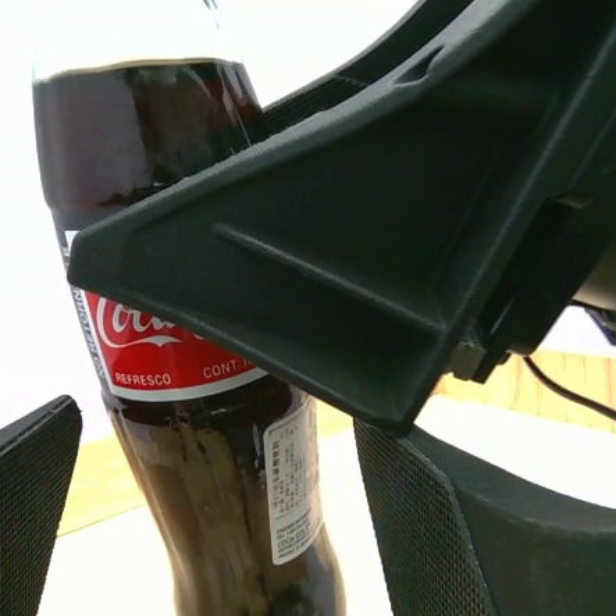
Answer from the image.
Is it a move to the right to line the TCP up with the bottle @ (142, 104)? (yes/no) no
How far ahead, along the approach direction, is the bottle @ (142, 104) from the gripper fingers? About 30 mm along the axis.
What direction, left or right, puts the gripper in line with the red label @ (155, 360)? Left, no doubt.
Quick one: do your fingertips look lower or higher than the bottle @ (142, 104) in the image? The fingertips are lower in the image.
